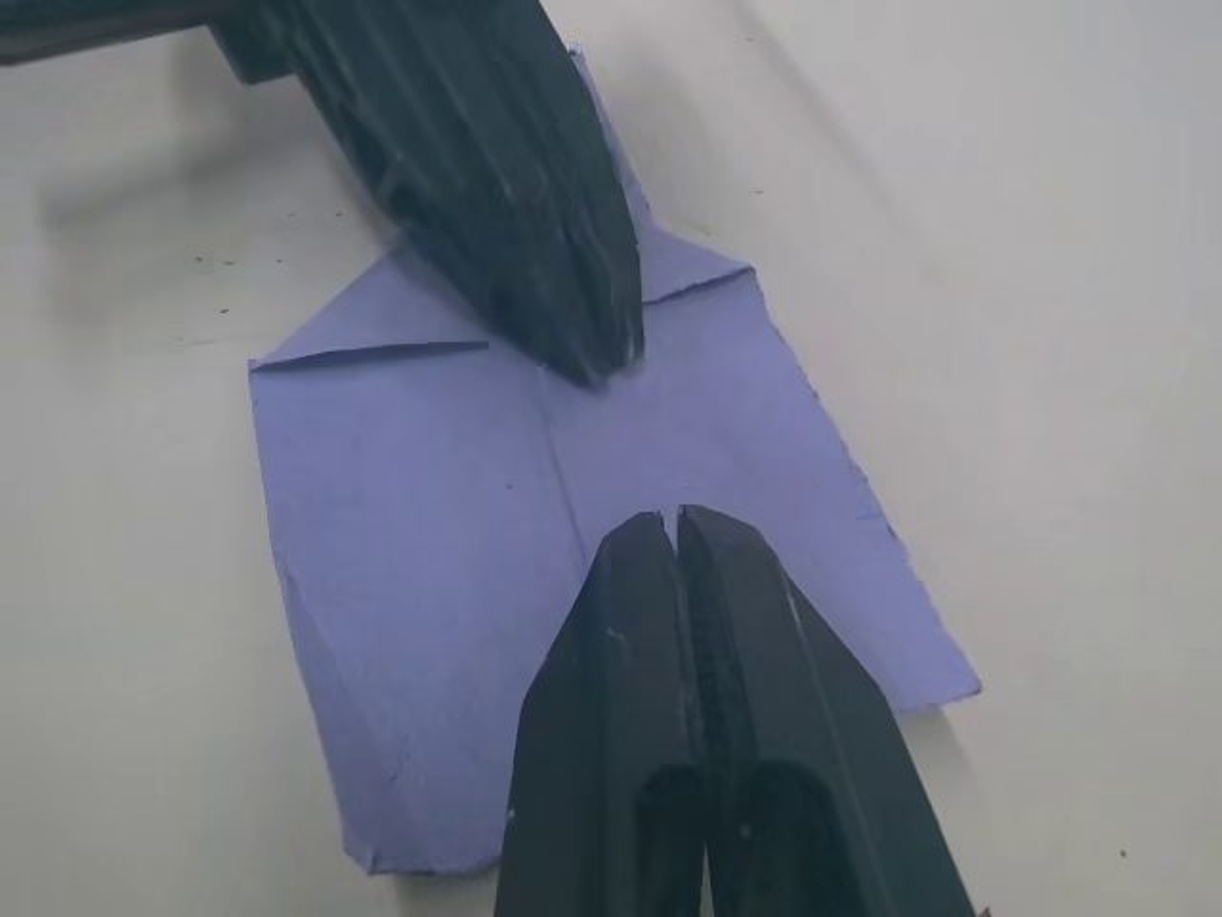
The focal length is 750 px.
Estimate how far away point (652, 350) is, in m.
0.12
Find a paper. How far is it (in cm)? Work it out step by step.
Pixel: (447, 486)
Endpoints: (284, 595), (822, 407)
Span in the image = √((822 - 284)² + (595 - 407)²) = 570 px
Real span ≈ 8.3 cm
Depth = focal length · real span / span in the image = 750 · 8.3 / 570 = 10.9 cm
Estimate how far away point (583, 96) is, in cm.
11.2
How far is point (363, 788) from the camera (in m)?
0.09
